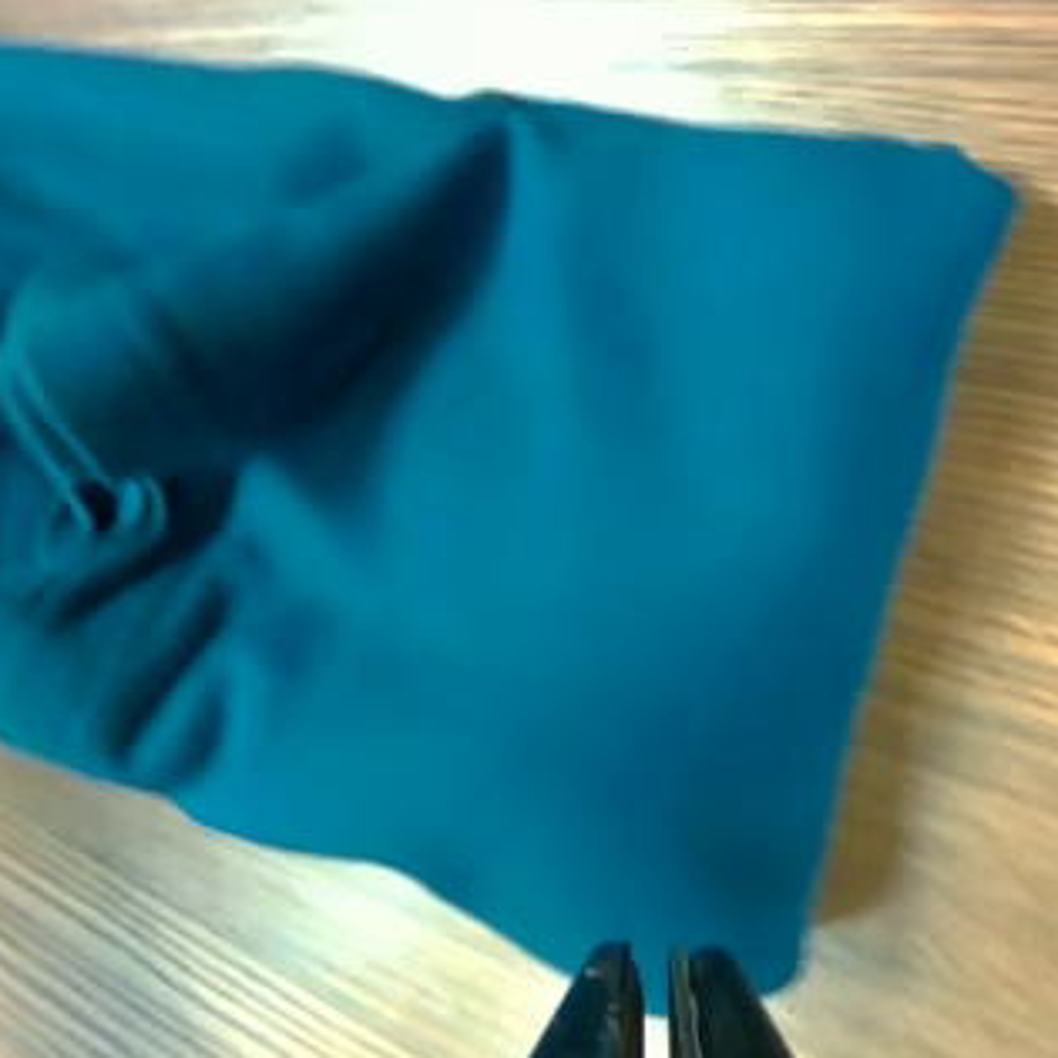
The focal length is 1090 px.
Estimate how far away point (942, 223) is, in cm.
18.2
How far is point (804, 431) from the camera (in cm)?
19.5
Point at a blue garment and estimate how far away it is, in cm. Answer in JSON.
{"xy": [357, 411], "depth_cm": 23.9}
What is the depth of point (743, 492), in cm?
20.2
